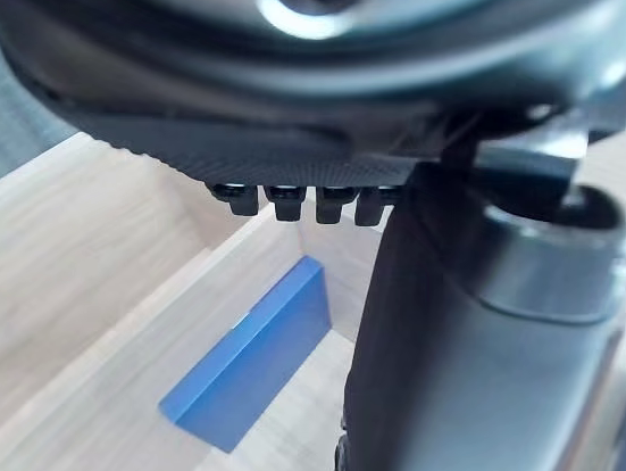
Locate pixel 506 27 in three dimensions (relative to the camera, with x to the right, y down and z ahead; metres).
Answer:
(0.022, -0.024, 0.040)

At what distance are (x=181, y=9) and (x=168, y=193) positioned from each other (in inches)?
27.33

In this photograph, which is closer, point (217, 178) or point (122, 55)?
point (122, 55)

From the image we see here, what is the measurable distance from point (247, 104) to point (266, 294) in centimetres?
43.8

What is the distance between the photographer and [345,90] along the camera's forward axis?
0.150 ft

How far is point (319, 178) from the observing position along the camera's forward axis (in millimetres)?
74

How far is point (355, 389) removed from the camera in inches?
2.77

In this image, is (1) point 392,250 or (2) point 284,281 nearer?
(1) point 392,250

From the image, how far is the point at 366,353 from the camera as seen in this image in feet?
0.218

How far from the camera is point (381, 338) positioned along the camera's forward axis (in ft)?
0.199

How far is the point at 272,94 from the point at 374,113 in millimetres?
14

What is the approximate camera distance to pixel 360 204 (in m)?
0.156

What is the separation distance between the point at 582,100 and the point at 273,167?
0.049 metres

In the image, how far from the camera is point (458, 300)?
1.71 inches

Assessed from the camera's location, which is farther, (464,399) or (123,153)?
(123,153)

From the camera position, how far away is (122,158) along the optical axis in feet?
1.970

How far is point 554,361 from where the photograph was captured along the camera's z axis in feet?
0.132

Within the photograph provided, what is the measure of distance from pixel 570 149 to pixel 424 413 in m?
0.041

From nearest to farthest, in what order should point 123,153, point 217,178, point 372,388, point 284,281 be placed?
point 372,388
point 217,178
point 284,281
point 123,153

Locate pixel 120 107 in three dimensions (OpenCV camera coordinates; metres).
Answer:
(-0.028, -0.019, 0.051)

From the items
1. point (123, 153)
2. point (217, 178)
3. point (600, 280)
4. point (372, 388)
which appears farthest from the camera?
point (123, 153)

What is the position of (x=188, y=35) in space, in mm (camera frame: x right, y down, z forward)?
(-16, -25, 44)

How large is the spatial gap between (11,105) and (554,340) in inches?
29.27
